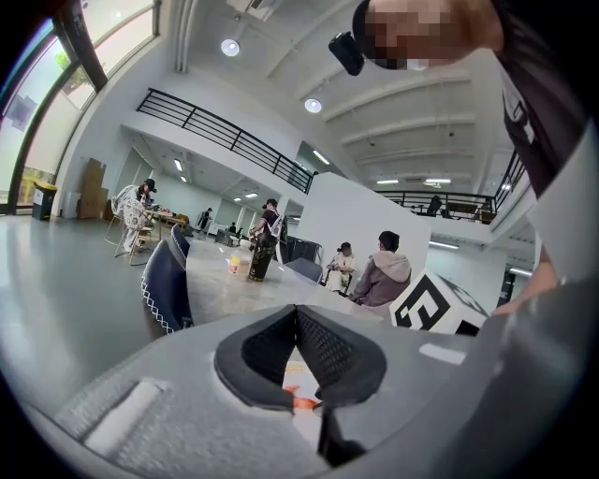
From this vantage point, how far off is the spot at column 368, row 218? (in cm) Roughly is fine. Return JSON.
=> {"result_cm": 309}
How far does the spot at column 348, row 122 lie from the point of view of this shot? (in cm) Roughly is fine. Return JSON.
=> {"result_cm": 448}
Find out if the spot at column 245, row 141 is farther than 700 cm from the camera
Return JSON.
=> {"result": false}
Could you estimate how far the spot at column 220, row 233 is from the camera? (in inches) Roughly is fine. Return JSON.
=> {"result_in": 222}
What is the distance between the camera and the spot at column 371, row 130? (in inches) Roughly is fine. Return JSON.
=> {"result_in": 174}
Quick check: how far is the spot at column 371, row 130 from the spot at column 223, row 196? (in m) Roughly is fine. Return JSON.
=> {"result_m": 7.31}
